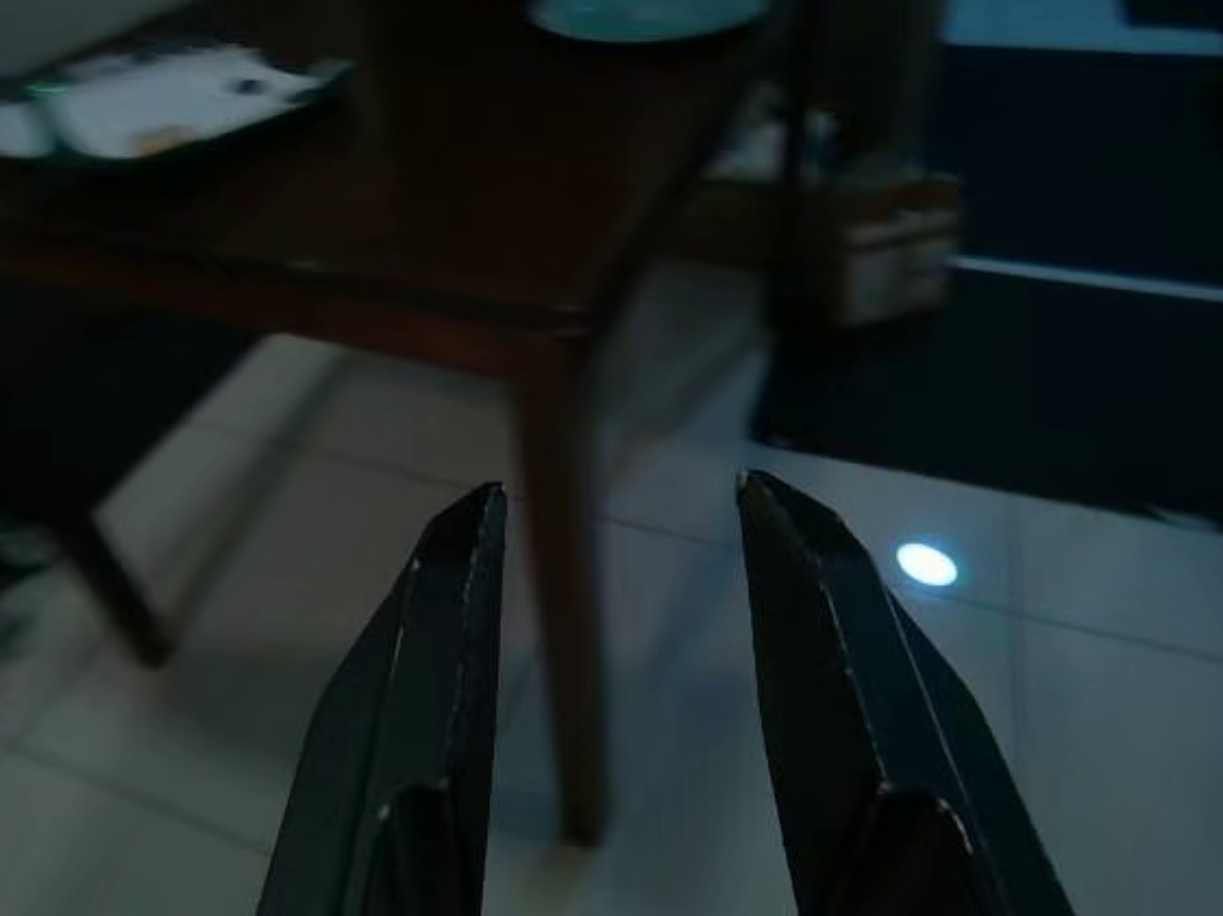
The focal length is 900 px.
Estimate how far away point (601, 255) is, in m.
0.503
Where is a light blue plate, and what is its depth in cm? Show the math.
Pixel: (653, 3)
Opposite edges: (529, 6), (769, 6)
Size in the image = 769 − 529 = 240 px
True size ≈ 21.9 cm
Distance = focal length × true size / size in the image = 900 × 21.9 / 240 = 82.1 cm
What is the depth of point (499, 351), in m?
0.507
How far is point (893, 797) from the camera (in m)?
0.066
